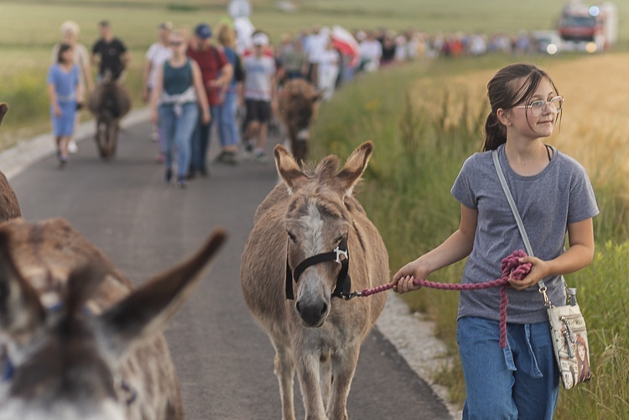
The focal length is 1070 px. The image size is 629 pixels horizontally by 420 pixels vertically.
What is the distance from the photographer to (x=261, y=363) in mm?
7902

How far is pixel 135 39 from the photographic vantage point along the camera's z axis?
3073 inches

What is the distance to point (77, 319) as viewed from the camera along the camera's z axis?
2.50m

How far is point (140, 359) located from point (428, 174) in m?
8.26

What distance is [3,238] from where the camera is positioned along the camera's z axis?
8.43 feet

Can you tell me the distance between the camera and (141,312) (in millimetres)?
2490

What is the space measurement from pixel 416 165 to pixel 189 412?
216 inches

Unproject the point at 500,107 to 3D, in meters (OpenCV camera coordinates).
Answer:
(0.84, -0.47, 4.84)

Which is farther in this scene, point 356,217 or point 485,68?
point 485,68

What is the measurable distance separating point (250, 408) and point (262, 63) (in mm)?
12883

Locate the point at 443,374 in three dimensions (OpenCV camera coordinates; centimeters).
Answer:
(88, 113, 733)

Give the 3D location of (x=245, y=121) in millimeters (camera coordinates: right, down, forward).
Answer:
(-1299, -1661, 20016)

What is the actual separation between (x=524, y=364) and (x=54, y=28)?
70.3 meters

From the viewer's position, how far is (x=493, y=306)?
4.76 meters

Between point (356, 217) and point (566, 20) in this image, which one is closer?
point (356, 217)

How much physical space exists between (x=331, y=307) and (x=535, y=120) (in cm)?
157

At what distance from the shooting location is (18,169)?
57.1ft

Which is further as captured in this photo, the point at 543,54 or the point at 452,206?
the point at 543,54

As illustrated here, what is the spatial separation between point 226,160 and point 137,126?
24.6 ft

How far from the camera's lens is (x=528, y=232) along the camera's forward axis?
186 inches

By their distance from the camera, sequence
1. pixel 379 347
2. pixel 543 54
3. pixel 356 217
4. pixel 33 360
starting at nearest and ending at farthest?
1. pixel 33 360
2. pixel 356 217
3. pixel 379 347
4. pixel 543 54

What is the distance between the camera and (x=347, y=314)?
5680mm

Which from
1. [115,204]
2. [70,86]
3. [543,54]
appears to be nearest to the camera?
[115,204]
